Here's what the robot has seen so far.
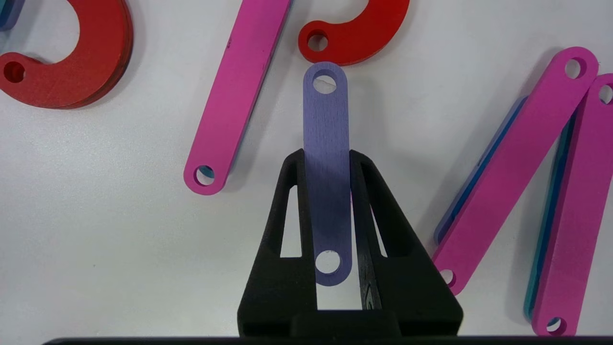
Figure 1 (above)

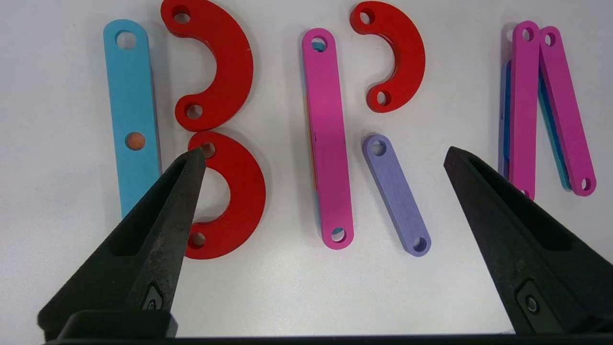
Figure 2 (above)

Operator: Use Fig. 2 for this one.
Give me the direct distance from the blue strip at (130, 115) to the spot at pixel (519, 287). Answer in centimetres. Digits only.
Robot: 17.4
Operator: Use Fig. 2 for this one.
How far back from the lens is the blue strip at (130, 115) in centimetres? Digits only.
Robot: 15.6
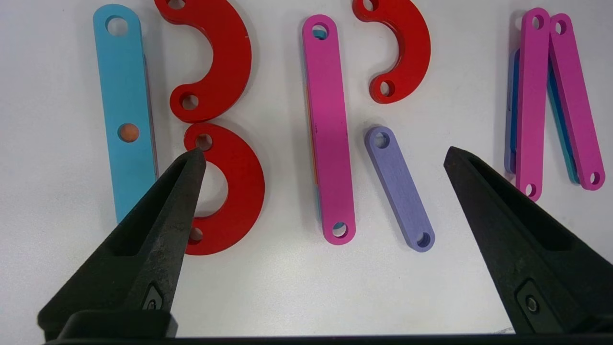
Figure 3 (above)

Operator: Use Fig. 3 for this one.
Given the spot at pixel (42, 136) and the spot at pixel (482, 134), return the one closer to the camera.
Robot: spot at pixel (42, 136)
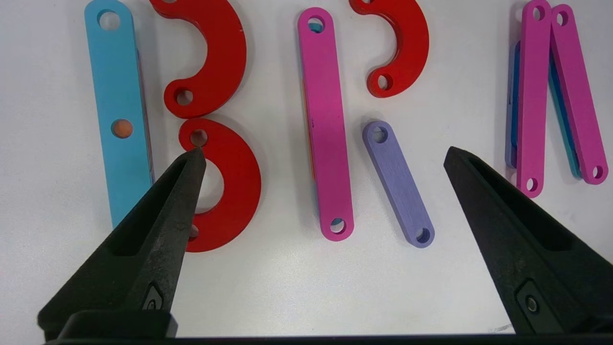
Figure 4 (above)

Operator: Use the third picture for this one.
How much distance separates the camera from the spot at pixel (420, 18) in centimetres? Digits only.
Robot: 18.9
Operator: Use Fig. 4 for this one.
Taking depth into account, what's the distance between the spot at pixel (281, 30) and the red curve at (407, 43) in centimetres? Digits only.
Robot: 7.6
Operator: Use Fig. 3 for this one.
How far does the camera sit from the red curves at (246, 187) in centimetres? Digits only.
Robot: 17.1
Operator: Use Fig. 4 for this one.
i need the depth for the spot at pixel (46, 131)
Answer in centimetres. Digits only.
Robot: 15.3
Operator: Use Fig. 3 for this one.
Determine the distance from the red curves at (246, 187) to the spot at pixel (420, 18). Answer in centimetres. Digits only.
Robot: 14.7
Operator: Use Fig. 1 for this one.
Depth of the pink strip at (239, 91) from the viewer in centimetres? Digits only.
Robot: 14.2
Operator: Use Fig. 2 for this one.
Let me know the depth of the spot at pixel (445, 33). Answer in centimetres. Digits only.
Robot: 21.1
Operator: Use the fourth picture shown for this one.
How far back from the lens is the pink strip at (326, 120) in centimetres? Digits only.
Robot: 17.7
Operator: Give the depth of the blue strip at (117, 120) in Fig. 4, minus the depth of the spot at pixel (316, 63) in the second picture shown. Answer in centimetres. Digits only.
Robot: -3.4
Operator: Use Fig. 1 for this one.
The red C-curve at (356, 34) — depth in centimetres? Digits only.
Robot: 14.2
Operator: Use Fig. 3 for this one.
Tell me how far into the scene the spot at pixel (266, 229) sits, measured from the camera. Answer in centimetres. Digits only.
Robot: 18.3
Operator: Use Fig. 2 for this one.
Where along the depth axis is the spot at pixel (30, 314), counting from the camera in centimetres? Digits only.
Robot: 16.1
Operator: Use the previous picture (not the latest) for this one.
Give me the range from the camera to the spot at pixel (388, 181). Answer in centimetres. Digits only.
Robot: 19.2
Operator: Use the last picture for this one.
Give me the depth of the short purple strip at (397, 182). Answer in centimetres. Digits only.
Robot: 19.1
